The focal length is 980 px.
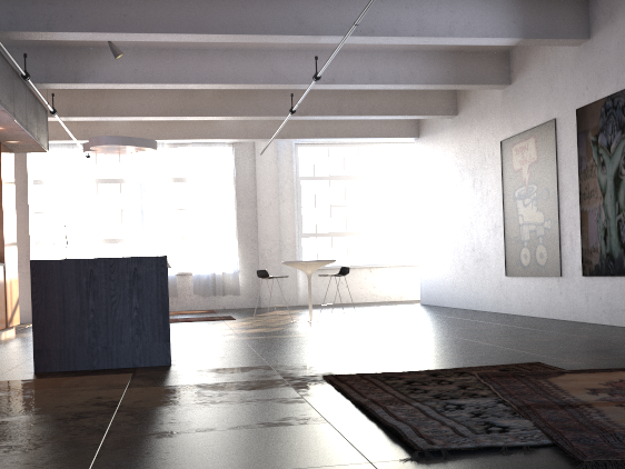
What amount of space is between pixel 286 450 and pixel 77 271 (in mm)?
4808

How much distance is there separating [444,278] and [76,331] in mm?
11105

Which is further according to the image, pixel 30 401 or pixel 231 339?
pixel 231 339

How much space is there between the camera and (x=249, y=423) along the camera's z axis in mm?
5081

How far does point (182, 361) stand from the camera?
9.01m

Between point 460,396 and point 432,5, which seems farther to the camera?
point 432,5

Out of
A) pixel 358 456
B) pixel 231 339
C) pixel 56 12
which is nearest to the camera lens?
pixel 358 456

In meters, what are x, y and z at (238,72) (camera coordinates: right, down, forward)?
(-1.04, -2.29, 14.17)

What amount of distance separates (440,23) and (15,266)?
7239 mm

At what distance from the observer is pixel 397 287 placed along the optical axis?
23.2 meters

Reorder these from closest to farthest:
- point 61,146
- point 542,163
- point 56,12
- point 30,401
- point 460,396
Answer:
point 460,396
point 30,401
point 56,12
point 542,163
point 61,146

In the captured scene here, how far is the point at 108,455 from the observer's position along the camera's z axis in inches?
172

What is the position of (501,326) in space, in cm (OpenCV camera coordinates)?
(235, 114, 1213)

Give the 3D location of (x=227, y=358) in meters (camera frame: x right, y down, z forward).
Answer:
(-0.78, 1.15, 9.15)

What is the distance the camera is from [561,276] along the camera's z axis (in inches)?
508

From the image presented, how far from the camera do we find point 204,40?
1150cm

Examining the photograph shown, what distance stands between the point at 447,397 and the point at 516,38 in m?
7.17

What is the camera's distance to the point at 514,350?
8622 mm

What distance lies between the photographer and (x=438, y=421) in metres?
4.70

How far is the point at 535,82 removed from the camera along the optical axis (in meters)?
13.7

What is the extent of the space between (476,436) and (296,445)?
0.80 metres

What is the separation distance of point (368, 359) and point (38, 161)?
15.4 meters

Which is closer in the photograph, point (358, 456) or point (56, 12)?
point (358, 456)
